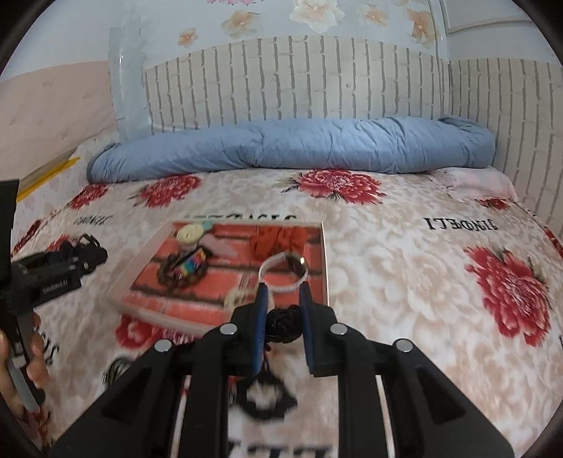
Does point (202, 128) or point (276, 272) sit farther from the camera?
Point (202, 128)
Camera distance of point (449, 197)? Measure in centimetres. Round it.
Around 54 cm
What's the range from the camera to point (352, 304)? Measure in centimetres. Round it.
Around 28 cm
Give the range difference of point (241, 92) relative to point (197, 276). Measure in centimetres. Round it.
Around 66 cm
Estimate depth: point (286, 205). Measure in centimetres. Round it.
Around 52 cm
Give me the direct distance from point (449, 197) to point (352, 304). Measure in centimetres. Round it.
Around 56 cm
